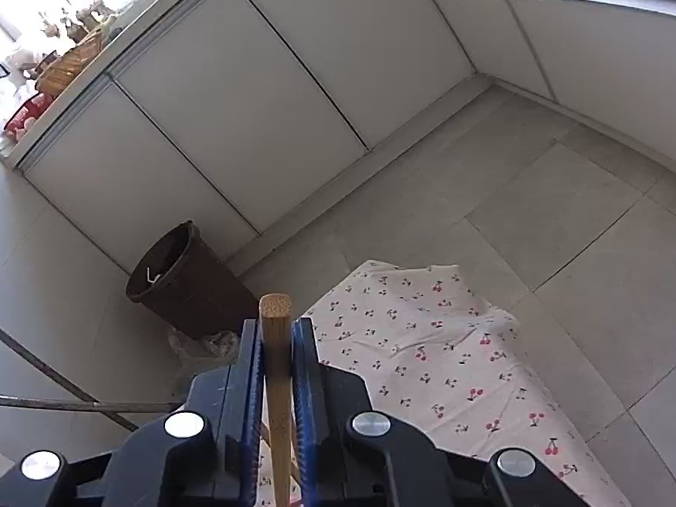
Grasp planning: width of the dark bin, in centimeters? 21.4 centimetres
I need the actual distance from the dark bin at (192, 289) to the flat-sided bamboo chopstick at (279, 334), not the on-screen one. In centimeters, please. 103.5 centimetres
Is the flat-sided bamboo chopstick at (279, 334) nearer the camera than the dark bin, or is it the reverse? the flat-sided bamboo chopstick
